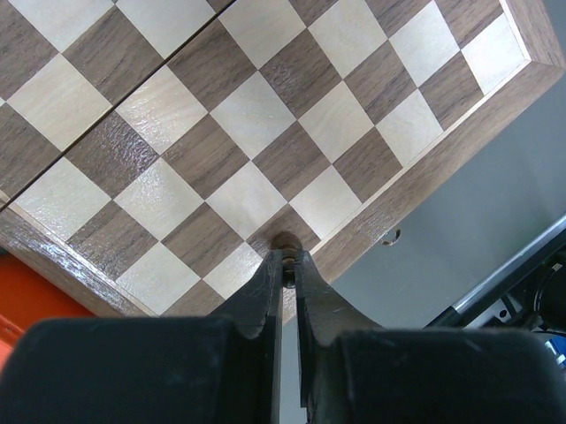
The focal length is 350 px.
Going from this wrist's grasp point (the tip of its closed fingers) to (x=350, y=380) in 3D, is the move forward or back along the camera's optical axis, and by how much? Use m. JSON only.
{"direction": "back", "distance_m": 0.115}

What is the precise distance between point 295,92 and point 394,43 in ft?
0.19

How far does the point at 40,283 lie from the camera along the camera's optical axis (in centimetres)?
16.7

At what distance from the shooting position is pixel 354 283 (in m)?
0.23

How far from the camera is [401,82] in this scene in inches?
7.06

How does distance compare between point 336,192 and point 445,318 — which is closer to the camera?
point 336,192

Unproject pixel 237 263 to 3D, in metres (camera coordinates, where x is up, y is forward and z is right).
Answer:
(-0.028, 0.186, -0.027)

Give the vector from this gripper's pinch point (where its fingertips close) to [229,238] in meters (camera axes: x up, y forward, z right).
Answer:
(0.006, 0.032, -0.031)

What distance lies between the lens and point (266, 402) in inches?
2.85

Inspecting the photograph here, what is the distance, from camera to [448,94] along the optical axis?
0.615 feet

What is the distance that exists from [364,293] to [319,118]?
0.13 meters

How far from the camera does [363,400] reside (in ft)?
0.10

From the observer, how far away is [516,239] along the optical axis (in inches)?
10.17

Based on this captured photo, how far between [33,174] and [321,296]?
0.14 metres

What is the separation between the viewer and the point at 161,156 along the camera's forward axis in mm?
163

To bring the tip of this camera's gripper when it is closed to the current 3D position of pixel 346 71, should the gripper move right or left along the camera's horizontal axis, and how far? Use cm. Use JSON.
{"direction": "right", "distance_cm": 2.8}

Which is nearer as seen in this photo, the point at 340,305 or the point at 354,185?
the point at 340,305

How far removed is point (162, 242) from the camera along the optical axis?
0.17 metres

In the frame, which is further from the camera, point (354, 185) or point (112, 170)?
point (354, 185)

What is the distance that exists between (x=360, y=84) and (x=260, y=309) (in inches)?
5.31

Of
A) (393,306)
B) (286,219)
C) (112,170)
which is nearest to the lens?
(112,170)

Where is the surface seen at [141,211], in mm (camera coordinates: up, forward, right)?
(0, 167, -71)

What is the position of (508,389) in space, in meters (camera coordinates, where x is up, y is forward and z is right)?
(-0.016, 0.030, 0.019)

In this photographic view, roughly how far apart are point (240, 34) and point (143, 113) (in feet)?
0.19

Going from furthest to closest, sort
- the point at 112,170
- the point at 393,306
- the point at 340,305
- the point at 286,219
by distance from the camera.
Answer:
the point at 393,306 > the point at 286,219 > the point at 112,170 > the point at 340,305

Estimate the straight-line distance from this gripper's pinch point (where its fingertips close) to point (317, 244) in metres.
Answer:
0.05

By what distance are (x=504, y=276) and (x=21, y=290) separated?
1.009 ft
